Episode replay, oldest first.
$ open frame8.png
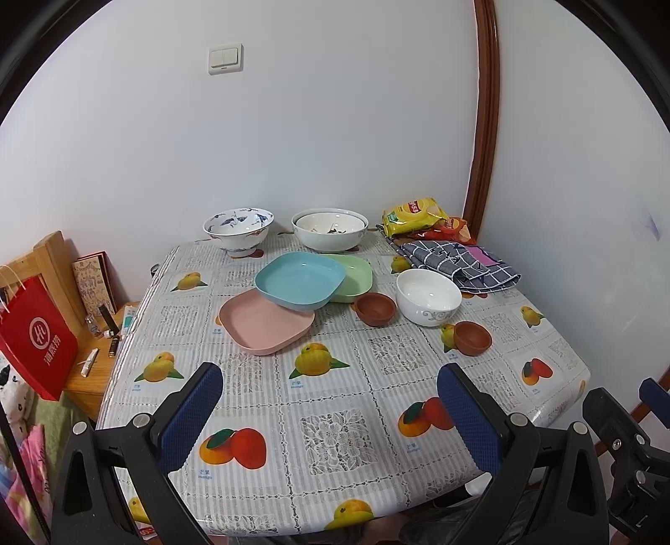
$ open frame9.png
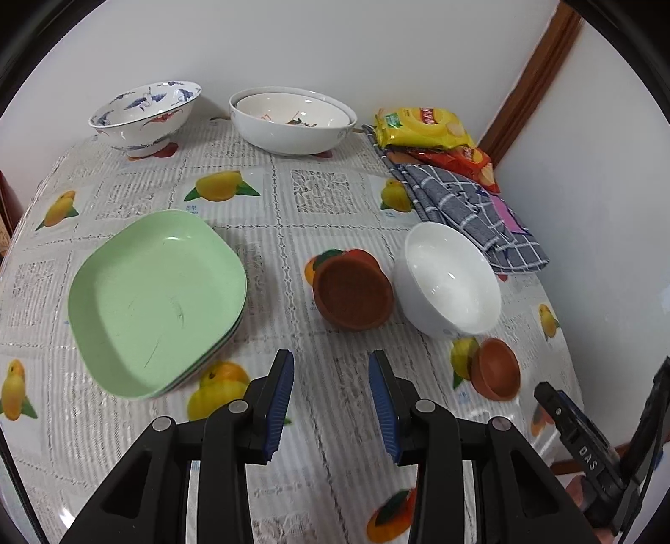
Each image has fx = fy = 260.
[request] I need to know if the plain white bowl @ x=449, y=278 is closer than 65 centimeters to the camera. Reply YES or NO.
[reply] YES
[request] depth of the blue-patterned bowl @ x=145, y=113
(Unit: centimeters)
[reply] 29.0
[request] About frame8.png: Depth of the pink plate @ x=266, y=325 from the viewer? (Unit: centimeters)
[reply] 41.2
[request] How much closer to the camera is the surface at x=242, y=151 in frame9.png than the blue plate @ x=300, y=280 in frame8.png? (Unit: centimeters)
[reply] 12.9
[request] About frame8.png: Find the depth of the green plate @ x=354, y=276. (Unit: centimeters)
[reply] 53.5
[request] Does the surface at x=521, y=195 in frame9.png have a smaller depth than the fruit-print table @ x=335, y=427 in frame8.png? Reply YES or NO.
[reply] NO
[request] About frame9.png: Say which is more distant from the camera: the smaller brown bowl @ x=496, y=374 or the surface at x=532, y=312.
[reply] surface at x=532, y=312
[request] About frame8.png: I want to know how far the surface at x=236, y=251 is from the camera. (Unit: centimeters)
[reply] 58.2
